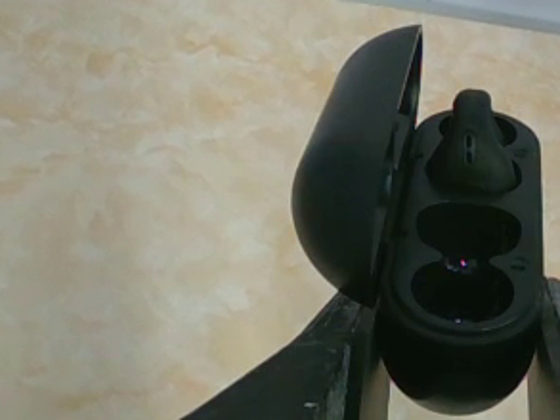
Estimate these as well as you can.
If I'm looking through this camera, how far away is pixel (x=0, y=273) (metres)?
0.466 m
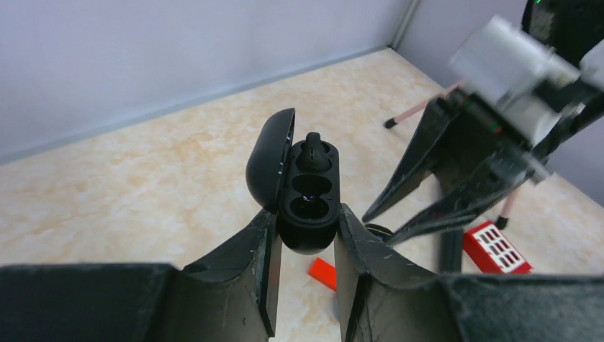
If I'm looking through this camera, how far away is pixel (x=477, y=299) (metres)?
0.031 m
